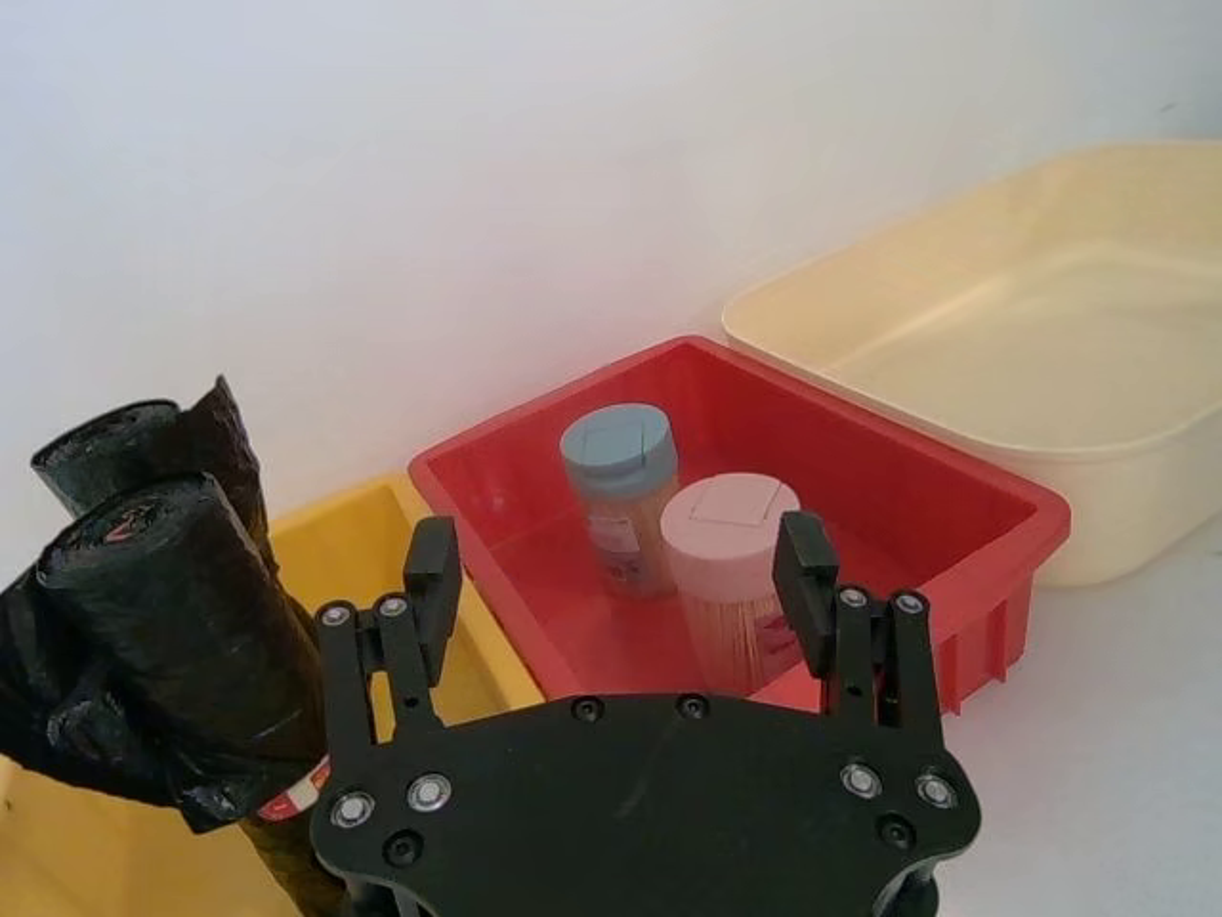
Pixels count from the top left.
The longest measurement of the garbage bag located at (163,581) is around 9.5 cm.
The z-distance from the camera to the pink-lidded jar located at (722,520) is 28.2 cm.
